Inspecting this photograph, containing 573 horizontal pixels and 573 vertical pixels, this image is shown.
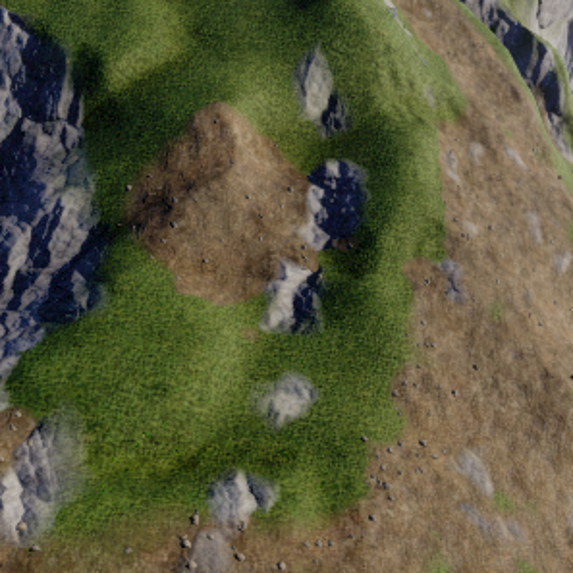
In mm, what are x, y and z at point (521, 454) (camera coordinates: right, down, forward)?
(9945, 7106, 25083)

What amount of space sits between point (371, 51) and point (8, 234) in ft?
69.1

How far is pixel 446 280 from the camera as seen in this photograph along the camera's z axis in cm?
2978

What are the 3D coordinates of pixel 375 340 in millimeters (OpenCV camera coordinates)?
(3805, 2432, 26443)

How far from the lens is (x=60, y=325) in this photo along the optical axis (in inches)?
950

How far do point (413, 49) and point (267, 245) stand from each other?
16786 millimetres

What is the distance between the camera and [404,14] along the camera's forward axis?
42427 millimetres

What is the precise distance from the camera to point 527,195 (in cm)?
3625

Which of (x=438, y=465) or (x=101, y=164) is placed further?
(x=101, y=164)

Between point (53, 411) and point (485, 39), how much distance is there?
124ft

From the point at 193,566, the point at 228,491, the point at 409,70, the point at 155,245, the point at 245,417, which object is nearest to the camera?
the point at 193,566

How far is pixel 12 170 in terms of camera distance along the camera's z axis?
3137 cm

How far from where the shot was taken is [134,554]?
17283 mm

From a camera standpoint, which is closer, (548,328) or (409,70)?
(548,328)

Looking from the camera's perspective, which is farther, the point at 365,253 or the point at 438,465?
the point at 365,253

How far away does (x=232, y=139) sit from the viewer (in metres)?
31.9

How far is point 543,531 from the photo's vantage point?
73.9 feet

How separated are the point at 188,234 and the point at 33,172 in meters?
8.52

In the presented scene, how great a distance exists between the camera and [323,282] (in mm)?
28584

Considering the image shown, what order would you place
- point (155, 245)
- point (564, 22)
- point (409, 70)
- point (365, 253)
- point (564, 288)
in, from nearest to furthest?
point (155, 245) < point (365, 253) < point (564, 288) < point (409, 70) < point (564, 22)

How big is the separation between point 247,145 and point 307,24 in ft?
26.7

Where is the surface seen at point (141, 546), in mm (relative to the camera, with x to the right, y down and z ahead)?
(-4383, 7854, 17518)

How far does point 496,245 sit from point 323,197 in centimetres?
920
